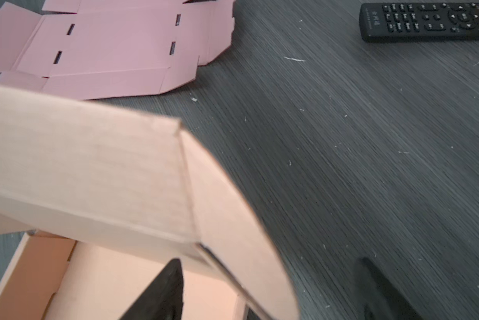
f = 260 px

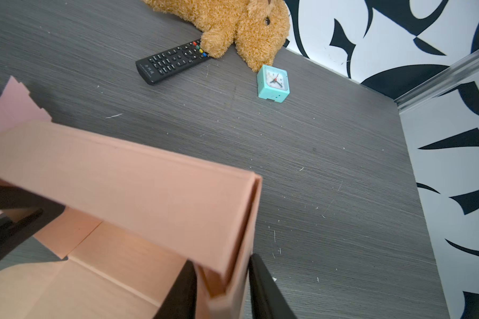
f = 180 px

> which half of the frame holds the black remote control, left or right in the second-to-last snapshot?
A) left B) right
B
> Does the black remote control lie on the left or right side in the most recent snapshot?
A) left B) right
A
